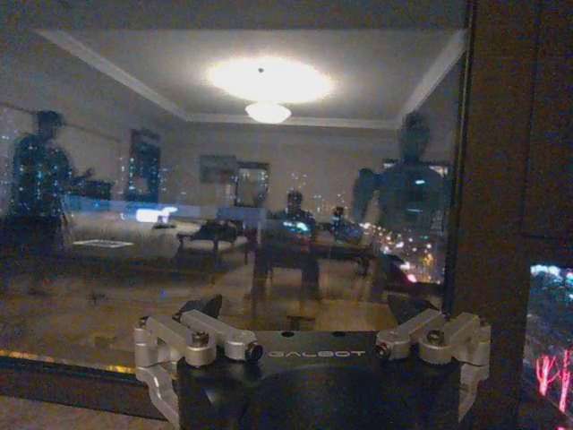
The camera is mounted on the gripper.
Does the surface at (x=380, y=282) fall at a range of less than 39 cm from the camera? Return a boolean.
False
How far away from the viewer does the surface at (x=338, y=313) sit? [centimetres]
Roughly 78 cm
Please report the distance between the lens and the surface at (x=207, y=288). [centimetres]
Roughly 72 cm
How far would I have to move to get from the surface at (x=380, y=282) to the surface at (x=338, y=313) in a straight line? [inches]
Roughly 4 in
